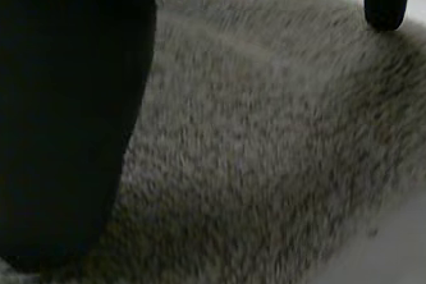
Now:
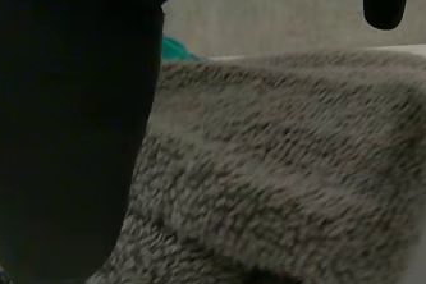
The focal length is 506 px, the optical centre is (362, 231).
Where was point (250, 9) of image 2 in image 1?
out of view
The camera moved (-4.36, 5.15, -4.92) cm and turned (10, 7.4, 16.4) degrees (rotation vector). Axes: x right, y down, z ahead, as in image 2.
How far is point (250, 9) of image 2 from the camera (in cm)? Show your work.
In image 1: out of view, so can't triangulate
Depth by eye: about 81.1 cm
